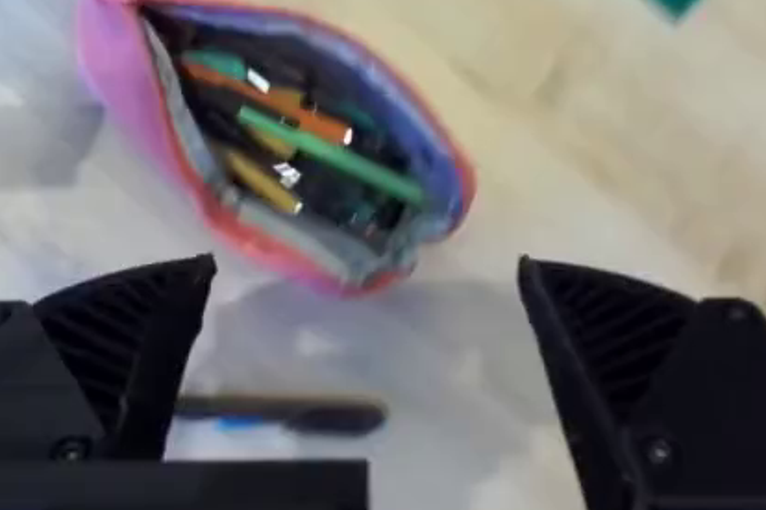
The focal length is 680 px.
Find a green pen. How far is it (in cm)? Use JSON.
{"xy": [395, 183], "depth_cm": 35.5}
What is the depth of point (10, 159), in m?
0.376
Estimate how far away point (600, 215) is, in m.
0.395
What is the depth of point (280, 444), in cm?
37.1
